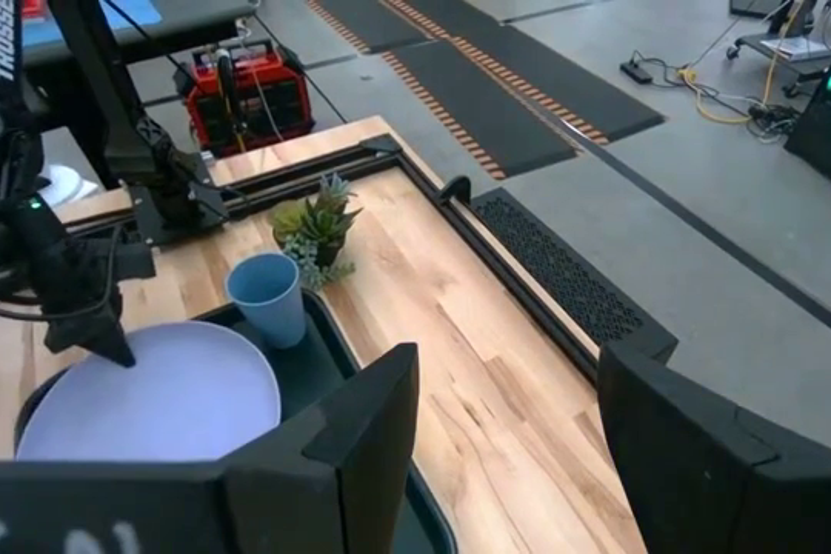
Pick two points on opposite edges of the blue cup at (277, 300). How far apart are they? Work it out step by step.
Real span ≈ 11.7 cm
Edge pixels: (247, 259), (304, 335)
Span in pixels = √((304 − 247)² + (335 − 259)²) = 95 px
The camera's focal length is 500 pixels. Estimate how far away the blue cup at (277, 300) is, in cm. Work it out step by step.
Depth = focal length × real span / span in pixels = 500 × 11.7 / 95 = 61.6 cm
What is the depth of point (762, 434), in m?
0.065
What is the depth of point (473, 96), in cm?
285.9
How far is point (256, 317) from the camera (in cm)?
57.9
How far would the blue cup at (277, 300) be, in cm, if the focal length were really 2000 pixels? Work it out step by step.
Depth = focal length × real span / span in pixels = 2000 × 11.7 / 95 = 246.3 cm
